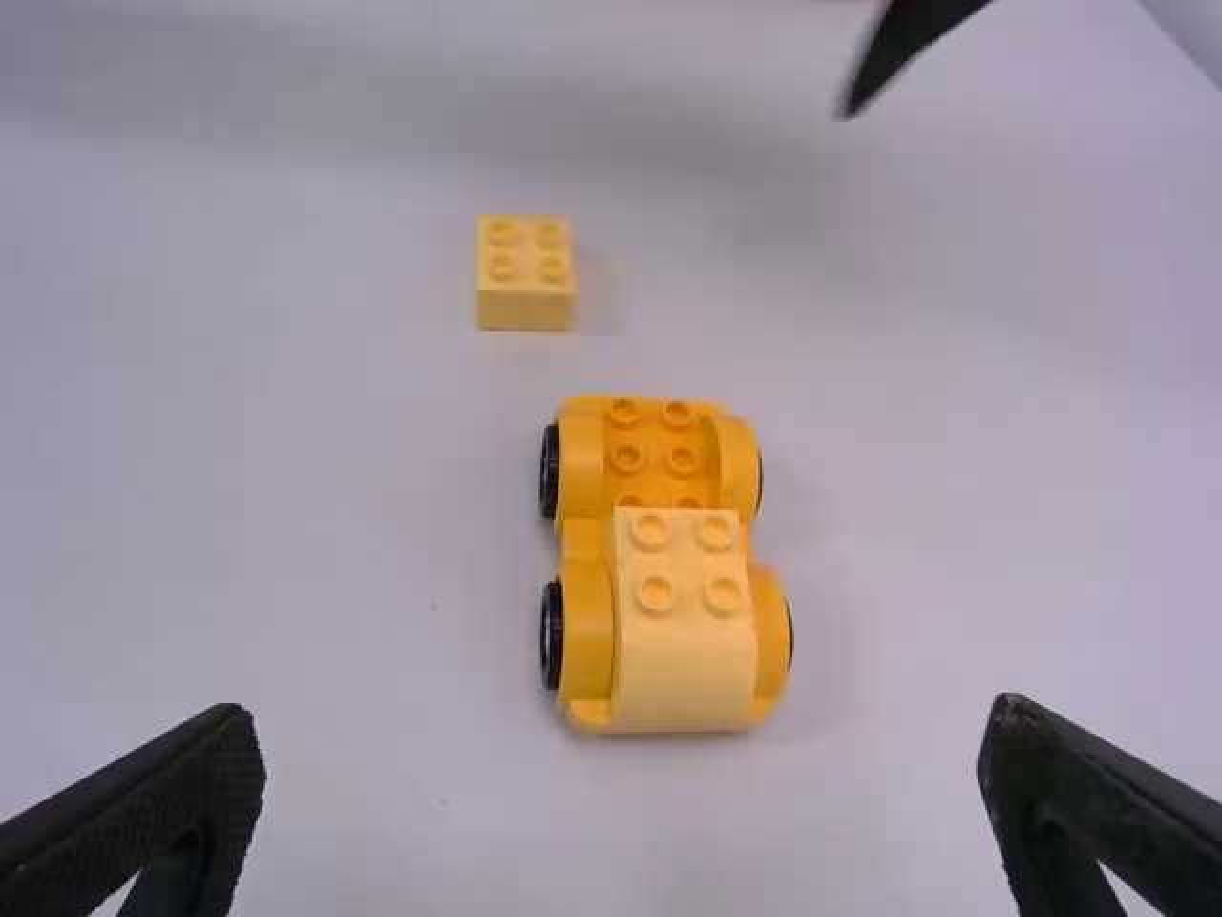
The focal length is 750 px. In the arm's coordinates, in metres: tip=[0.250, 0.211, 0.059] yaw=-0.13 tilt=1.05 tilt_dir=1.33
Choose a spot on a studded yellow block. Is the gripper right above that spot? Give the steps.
Studded yellow block: pixel (524, 253)
Spot straight below the gripper: (545, 842)
Offset right in the picture: about -0.018 m
Offset up in the picture: about 0.173 m
Picture right, in the arm's axes = (cos(yaw), sin(yaw)) = (cos(-0.13), sin(-0.13)) = (0.992, -0.130)
Picture up, in the arm's axes = (-sin(yaw), cos(yaw)) = (0.130, 0.992)
Move = offset right * picture right + offset up * picture up = -0.018 * (0.992, -0.130) + 0.173 * (0.130, 0.992) = (0.005, 0.174) m
Target = tip + move = (0.250, 0.211) + (0.005, 0.174) = (0.255, 0.385) m
Distance to move = sqrt(0.005^2 + 0.174^2) = 0.174 m
Lined up (within 0.02 m)? 0.174 >= 0.02, so no
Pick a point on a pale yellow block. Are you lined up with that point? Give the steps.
Pale yellow block: pixel (684, 621)
Spot straight below the gripper: (545, 842)
Offset right in the picture: about 0.026 m
Offset up in the picture: about 0.041 m
Picture right, in the arm's axes = (cos(yaw), sin(yaw)) = (cos(-0.13), sin(-0.13)) = (0.992, -0.130)
Picture up, in the arm's axes = (-sin(yaw), cos(yaw)) = (0.130, 0.992)
Move = offset right * picture right + offset up * picture up = 0.026 * (0.992, -0.130) + 0.041 * (0.130, 0.992) = (0.031, 0.037) m
Target = tip + move = (0.250, 0.211) + (0.031, 0.037) = (0.281, 0.248) m
Distance to move = sqrt(0.031^2 + 0.037^2) = 0.048 m
Lined up (within 0.02 m)? 0.048 >= 0.02, so no
